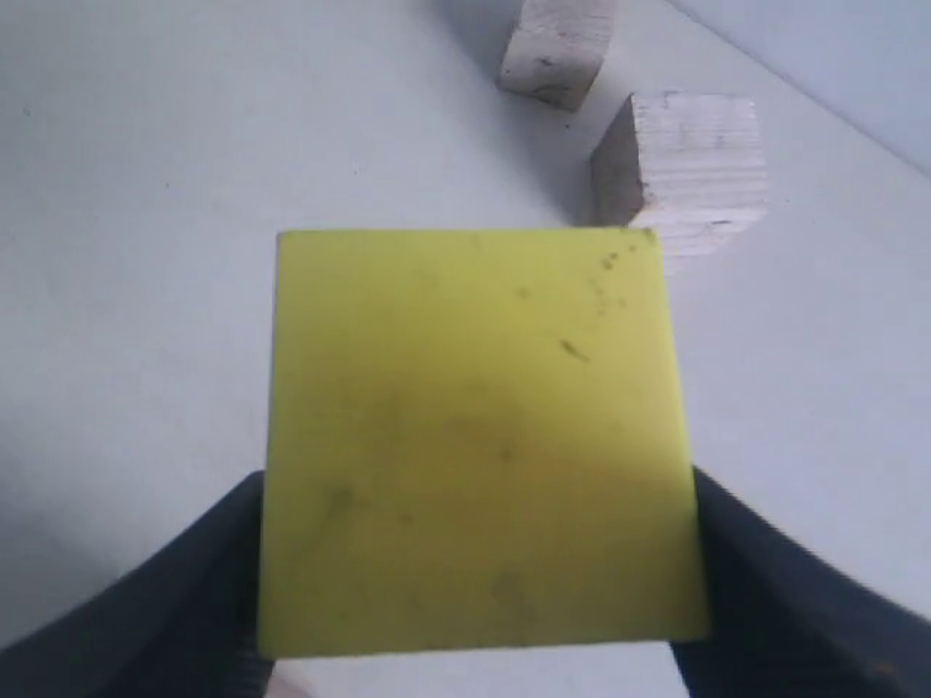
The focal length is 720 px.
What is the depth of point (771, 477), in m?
0.29
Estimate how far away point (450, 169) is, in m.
0.31
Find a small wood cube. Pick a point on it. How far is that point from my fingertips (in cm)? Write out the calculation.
Where the fingertips would meet: pixel (472, 522), depth: about 12.0 cm
Small wood cube: pixel (677, 163), depth: about 26.7 cm
Ahead = object depth - fingertip depth = 26.7 - 12.0 = 14.7 cm
Right of the fingertips: about 7.8 cm
Down from the fingertips: about -9.2 cm
Total distance = sqrt(ahead^2 + right^2 + down^2) = sqrt(14.7^2 + 7.8^2 + (-9.2)^2) = 19.0 cm
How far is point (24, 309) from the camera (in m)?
0.27
